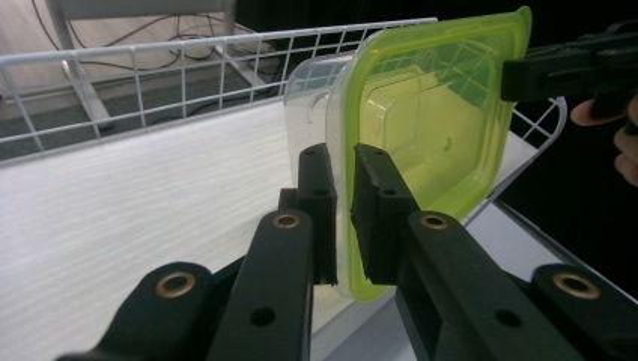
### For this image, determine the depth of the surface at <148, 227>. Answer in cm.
Approximately 15.6 cm

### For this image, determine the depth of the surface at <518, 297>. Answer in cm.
Approximately 5.5 cm

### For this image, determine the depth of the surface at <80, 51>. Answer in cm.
Approximately 15.4 cm

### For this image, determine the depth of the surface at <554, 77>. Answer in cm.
Approximately 18.5 cm

